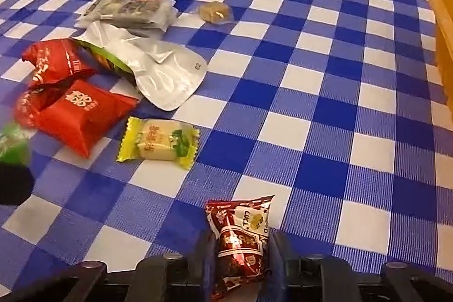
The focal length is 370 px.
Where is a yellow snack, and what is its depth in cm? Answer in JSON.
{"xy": [169, 140], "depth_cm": 20.4}
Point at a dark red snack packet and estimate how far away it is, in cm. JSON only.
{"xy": [86, 109], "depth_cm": 20.4}
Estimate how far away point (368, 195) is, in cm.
19.5
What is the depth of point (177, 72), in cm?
24.2
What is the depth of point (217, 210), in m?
0.149
